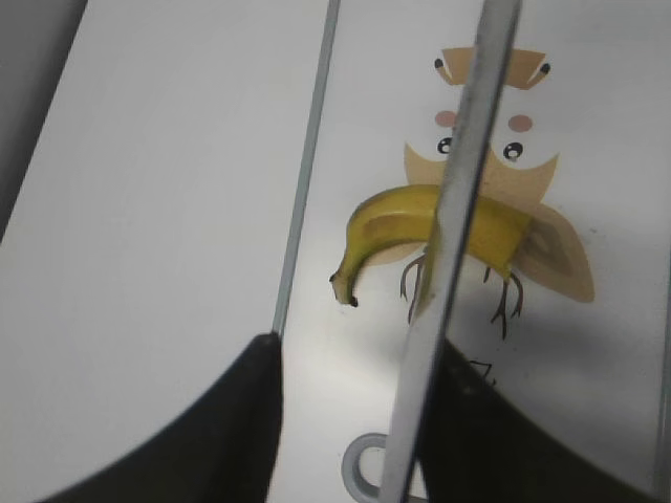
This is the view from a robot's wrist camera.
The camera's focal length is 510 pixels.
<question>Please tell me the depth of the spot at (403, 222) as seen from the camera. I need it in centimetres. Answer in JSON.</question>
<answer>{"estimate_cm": 28.2}</answer>
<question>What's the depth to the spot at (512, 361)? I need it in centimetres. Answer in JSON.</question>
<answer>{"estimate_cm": 29.2}</answer>
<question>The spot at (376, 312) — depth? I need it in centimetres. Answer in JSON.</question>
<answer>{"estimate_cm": 31.2}</answer>
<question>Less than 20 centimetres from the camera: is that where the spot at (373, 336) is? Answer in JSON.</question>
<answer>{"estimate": false}</answer>
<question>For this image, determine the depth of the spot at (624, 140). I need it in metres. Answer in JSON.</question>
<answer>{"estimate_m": 0.296}</answer>
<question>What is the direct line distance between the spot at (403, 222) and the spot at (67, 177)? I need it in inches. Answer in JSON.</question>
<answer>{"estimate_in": 10.2}</answer>
